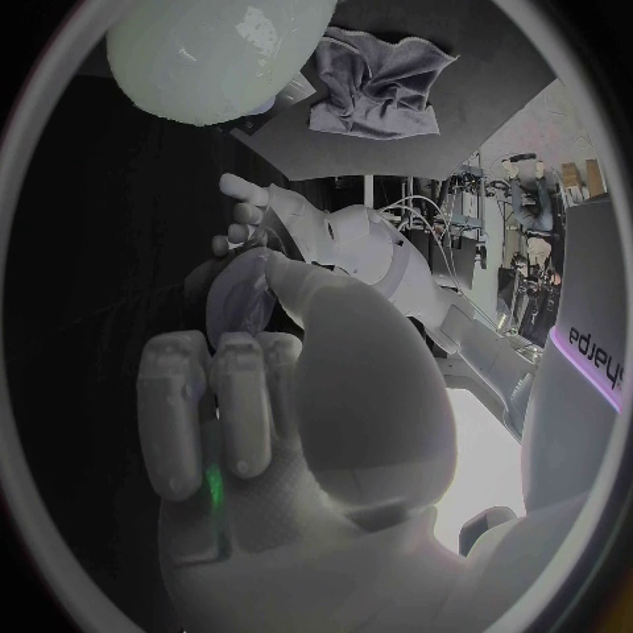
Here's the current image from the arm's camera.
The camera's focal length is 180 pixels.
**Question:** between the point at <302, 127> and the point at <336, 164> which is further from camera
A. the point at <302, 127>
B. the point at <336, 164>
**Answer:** B.

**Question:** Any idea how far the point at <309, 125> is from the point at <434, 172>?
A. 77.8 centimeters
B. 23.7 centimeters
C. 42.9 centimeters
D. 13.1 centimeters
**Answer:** C.

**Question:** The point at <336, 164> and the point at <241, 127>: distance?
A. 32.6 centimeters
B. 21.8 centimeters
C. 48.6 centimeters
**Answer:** A.

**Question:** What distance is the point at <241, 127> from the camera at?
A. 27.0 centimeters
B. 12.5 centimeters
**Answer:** A.

